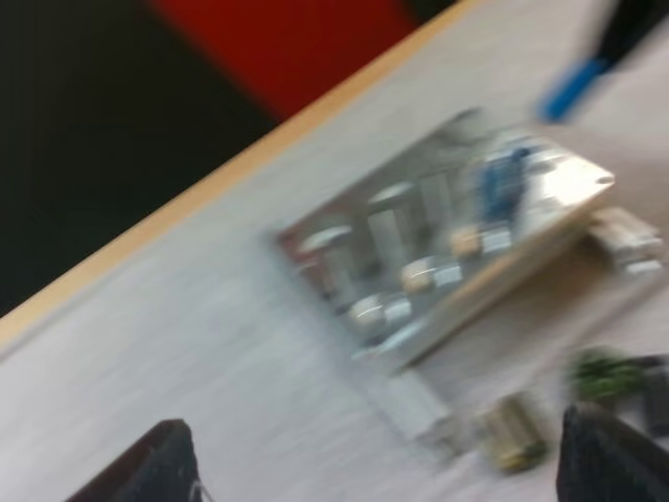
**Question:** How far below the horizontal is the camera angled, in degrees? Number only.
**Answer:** 44

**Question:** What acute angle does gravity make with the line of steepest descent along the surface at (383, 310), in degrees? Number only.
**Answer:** 86

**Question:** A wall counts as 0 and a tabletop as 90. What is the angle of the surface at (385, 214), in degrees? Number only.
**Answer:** 84

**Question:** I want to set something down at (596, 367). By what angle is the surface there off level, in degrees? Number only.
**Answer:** 4

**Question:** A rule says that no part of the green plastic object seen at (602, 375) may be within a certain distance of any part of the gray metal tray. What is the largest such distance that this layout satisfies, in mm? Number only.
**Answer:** 87

